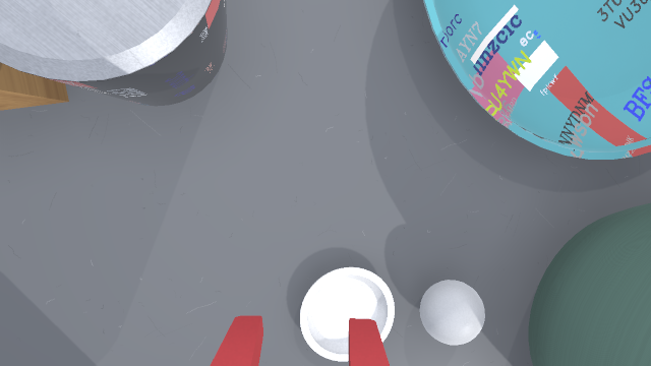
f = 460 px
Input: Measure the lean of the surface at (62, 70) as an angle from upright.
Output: approx. 45 degrees
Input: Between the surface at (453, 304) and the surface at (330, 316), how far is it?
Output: approx. 0.064 m
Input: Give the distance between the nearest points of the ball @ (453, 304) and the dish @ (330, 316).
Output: approx. 0.013 m
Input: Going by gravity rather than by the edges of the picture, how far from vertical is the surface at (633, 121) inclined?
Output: approx. 64 degrees
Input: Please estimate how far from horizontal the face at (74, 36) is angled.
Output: approx. 0 degrees
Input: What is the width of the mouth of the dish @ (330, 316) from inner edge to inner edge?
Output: approx. 0.043 m
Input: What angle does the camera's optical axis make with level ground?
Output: approx. 77 degrees
